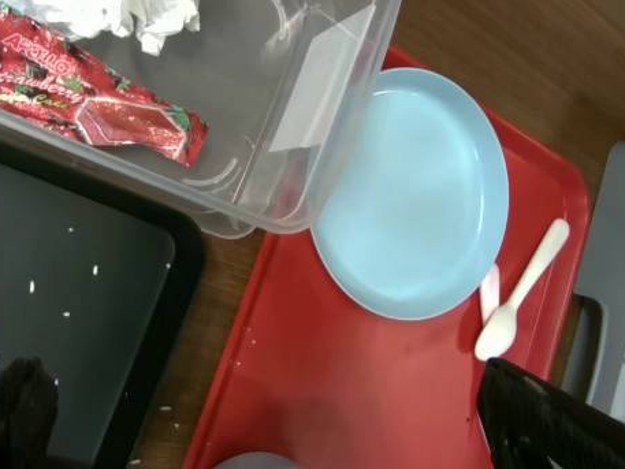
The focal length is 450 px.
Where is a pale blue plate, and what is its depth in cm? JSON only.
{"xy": [408, 231], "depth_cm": 34.4}
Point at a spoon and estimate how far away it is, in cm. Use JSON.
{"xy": [499, 331], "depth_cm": 36.4}
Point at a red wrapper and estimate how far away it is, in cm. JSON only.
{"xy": [18, 66], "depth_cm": 23.5}
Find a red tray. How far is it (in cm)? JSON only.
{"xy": [346, 384], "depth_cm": 32.8}
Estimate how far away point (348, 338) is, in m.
0.327
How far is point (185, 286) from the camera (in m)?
0.271
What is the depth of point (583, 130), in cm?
43.0
